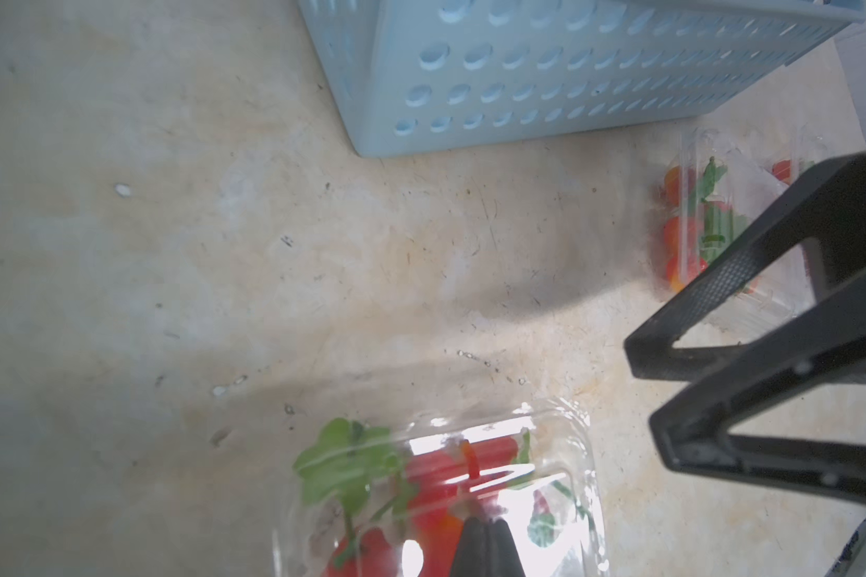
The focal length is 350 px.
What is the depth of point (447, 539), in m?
0.115
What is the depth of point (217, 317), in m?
0.109
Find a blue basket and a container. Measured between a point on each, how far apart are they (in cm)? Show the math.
Blue basket: pixel (444, 72), depth ≈ 10.4 cm
Container: pixel (496, 457), depth ≈ 13.2 cm
Gap across the image ≈ 11.8 cm
Depth gap = 13.2 - 10.4 = 2.8 cm
Total distance = √(gap across the image² + depth gap²) = √(11.8² + 2.8²) = 12.1 cm
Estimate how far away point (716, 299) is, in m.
0.103
